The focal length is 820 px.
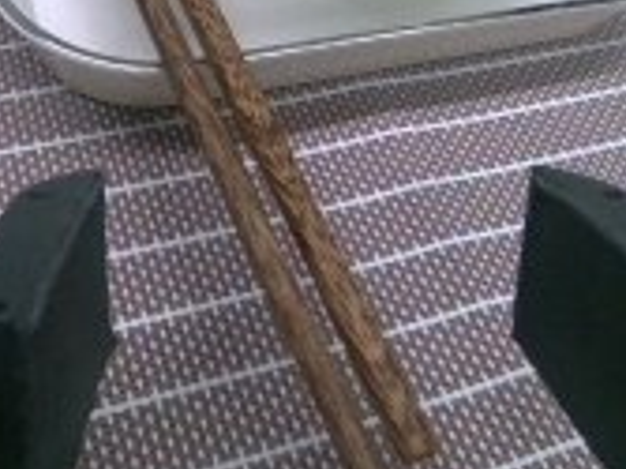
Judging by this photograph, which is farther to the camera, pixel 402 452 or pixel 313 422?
pixel 313 422

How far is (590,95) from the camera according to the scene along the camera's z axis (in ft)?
0.585

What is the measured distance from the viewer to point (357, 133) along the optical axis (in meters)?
0.159

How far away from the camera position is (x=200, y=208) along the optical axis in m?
0.142

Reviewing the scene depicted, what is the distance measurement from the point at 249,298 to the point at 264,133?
2.8 centimetres

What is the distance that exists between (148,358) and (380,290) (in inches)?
1.62

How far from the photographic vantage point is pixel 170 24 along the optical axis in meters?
0.137

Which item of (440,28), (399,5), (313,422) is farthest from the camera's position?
(399,5)

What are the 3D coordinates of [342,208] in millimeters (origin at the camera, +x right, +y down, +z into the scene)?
(5, -5, 149)

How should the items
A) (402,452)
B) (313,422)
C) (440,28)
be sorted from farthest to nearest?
(440,28) → (313,422) → (402,452)

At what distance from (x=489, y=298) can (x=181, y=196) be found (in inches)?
2.21

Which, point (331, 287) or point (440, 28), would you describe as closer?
point (331, 287)

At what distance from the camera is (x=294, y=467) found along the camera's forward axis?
12.3cm

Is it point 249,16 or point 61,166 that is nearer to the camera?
point 61,166

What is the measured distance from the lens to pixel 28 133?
0.143 m

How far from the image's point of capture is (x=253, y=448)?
0.403ft

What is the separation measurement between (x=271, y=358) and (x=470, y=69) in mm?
81

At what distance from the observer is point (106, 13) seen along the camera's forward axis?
15.8 cm

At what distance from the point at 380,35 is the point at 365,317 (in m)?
0.061

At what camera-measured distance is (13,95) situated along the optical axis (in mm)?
147

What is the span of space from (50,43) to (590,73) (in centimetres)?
11.6

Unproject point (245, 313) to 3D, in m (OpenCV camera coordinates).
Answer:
(-0.011, 0.013, 0.134)

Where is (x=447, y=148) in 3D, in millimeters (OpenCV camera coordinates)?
(26, -17, 162)
